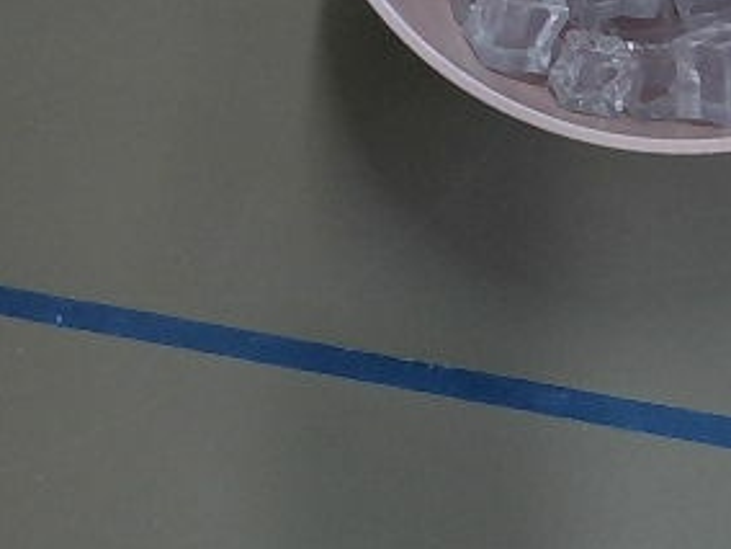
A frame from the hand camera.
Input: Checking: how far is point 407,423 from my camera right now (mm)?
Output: Point 407,423 sits about 397 mm away.
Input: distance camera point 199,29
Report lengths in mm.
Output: About 408 mm.
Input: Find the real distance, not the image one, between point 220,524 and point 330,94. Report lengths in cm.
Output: My estimate is 14.7 cm.
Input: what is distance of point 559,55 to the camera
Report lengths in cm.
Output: That's 33.8 cm.
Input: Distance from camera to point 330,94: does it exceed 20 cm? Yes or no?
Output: Yes
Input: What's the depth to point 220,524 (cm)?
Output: 40.9 cm.
